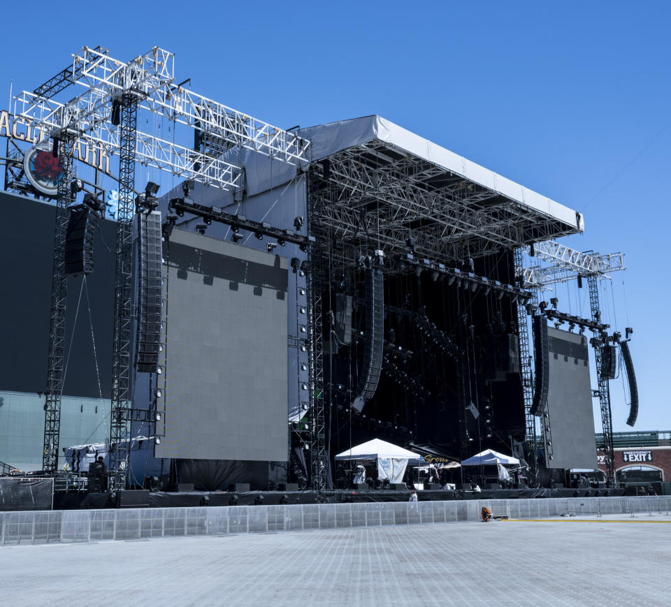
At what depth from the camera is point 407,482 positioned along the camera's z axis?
36625mm

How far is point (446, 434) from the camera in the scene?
42.8 meters

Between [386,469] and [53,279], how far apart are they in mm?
14493

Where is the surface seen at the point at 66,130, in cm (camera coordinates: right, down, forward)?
(-906, -582, 2588)

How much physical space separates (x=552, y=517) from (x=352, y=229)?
17138 mm

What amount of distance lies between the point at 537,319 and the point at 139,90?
22596 millimetres

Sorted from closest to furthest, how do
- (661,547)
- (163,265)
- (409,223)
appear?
(661,547)
(163,265)
(409,223)

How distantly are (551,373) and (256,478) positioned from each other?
19684 millimetres

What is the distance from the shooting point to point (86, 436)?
44719mm

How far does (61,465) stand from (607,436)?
31103mm

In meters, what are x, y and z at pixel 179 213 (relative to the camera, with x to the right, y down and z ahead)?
(-5.21, -3.02, 25.72)

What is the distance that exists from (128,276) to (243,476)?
8.10 m

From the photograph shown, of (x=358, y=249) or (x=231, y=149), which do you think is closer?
(x=231, y=149)

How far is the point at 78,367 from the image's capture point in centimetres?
4509

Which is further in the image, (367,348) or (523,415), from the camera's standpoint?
(523,415)

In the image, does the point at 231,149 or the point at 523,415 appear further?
the point at 523,415

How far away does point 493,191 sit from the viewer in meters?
35.2

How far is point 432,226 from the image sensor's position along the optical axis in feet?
134

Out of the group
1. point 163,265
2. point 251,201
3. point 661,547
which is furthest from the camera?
point 251,201

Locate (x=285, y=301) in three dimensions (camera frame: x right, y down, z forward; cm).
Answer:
(-187, -8, 2869)

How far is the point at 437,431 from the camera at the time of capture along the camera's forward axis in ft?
142

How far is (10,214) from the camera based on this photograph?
42344mm

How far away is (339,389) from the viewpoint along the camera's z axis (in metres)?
37.7
